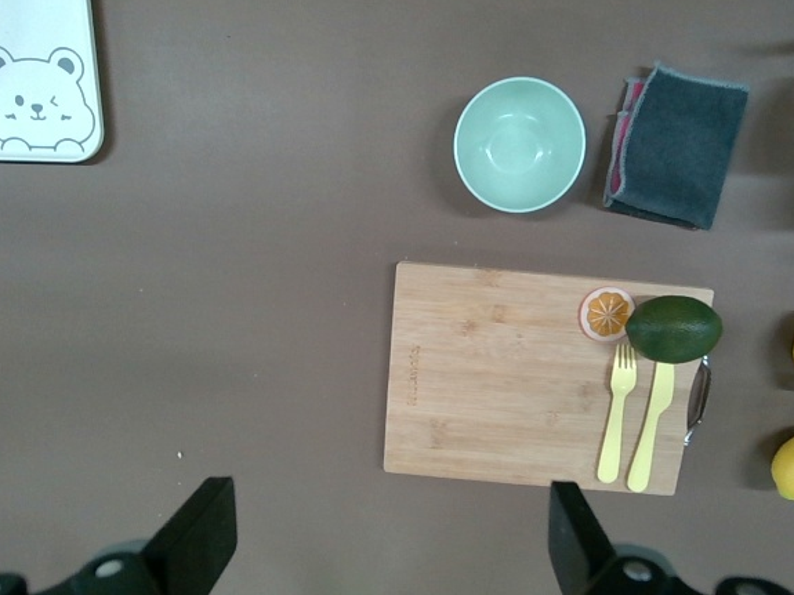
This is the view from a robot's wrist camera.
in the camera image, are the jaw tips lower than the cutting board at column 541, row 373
yes
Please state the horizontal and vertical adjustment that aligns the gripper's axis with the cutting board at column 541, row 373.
right 130 millimetres and down 65 millimetres
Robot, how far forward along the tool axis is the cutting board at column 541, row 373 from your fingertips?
397 millimetres
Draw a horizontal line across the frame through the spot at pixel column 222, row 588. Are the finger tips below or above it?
above
